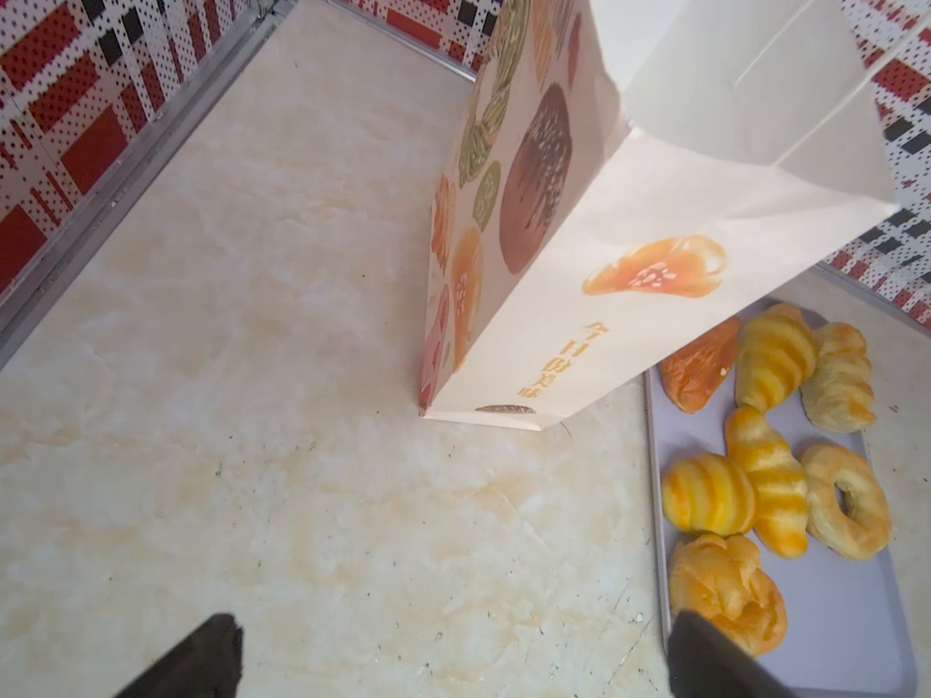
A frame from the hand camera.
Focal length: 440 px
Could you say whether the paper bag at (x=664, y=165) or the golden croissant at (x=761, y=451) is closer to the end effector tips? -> From the fingertips, the nearer of the paper bag at (x=664, y=165) and the golden croissant at (x=761, y=451) is the paper bag.
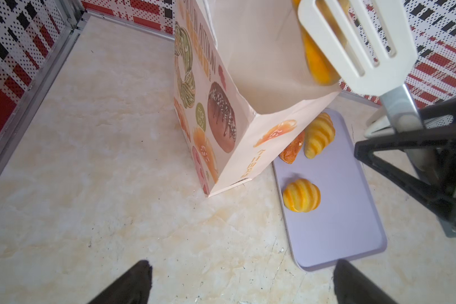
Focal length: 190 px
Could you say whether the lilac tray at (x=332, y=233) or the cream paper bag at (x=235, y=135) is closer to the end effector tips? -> From the fingertips, the nearer of the lilac tray at (x=332, y=233) and the cream paper bag at (x=235, y=135) is the cream paper bag.
